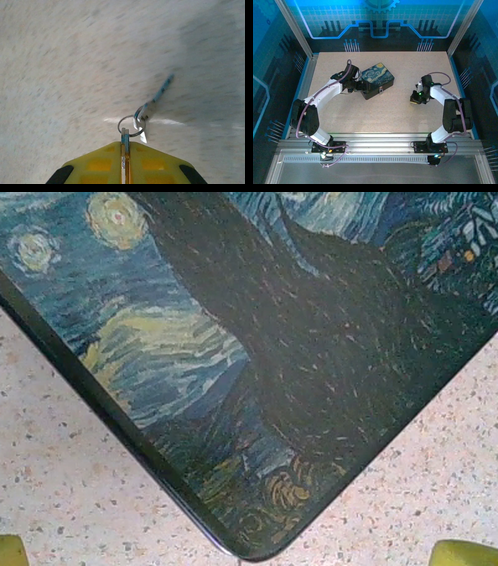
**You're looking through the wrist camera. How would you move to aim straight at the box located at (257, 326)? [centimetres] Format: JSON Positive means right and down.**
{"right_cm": 0.8, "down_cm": -2.8}

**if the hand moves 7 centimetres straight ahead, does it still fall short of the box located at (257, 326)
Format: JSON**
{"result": false}

